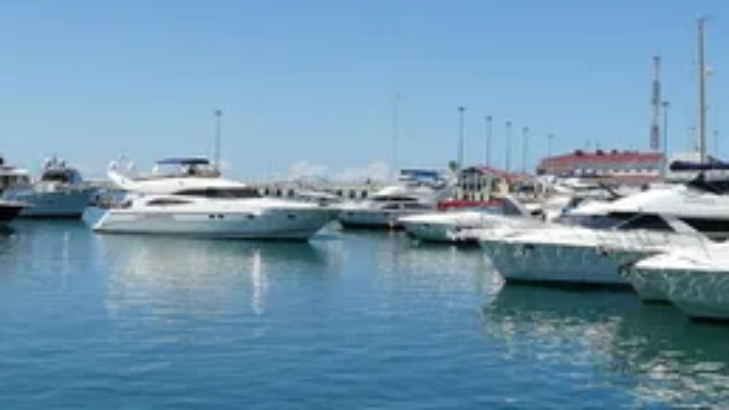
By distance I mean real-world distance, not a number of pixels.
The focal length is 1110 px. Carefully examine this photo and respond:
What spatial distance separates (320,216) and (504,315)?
3060 centimetres

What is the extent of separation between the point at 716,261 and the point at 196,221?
37.9 meters

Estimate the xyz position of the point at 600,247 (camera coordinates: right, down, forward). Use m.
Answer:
(7.86, 1.45, 38.97)

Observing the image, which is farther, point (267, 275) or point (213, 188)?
point (213, 188)

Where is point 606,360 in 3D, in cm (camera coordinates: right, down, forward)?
(522, 342, 2522)

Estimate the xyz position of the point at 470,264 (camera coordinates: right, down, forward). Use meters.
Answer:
(4.88, 2.81, 53.34)

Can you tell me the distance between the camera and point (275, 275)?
44.3 m

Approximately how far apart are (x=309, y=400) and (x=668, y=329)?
14316 millimetres

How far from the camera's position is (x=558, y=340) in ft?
92.4

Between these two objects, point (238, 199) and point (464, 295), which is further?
point (238, 199)

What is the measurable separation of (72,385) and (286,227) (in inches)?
1720

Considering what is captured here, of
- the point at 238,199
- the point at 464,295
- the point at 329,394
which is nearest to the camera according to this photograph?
the point at 329,394

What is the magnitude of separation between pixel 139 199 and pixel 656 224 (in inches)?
1439

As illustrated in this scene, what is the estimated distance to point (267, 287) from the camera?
39.6 meters

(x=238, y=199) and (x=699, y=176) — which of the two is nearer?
(x=699, y=176)

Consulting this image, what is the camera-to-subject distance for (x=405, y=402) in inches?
761

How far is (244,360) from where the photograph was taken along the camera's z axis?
23.2 m

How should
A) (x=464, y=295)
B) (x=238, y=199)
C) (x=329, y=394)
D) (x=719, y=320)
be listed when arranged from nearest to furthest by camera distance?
(x=329, y=394), (x=719, y=320), (x=464, y=295), (x=238, y=199)

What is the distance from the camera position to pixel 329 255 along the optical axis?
5599 centimetres

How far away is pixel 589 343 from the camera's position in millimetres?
27765

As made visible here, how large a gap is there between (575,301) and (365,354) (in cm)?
1380

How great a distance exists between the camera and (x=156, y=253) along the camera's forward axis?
54.0 meters

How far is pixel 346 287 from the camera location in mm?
40767
